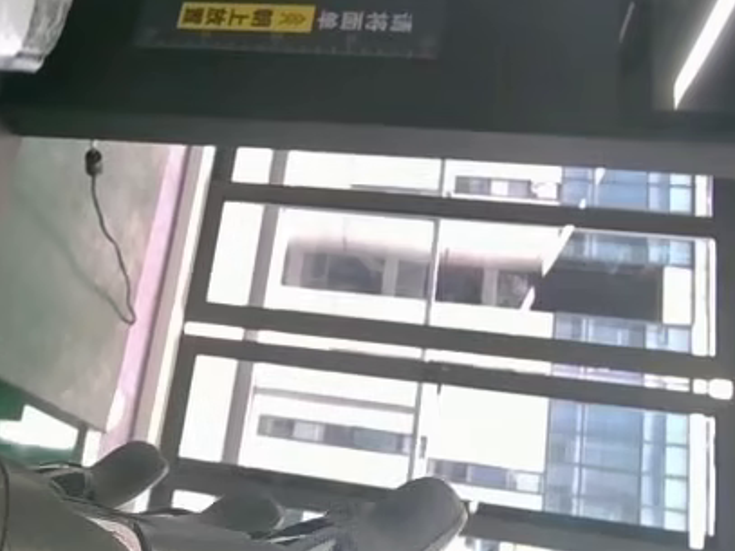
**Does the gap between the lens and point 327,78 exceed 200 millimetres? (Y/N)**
Y.

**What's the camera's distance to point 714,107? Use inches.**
17.7 inches.

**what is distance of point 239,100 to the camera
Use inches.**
18.3 inches.

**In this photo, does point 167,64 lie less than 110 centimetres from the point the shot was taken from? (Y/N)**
Y.

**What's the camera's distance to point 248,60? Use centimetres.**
47.5 centimetres.

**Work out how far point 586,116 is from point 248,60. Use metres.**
0.197 metres.

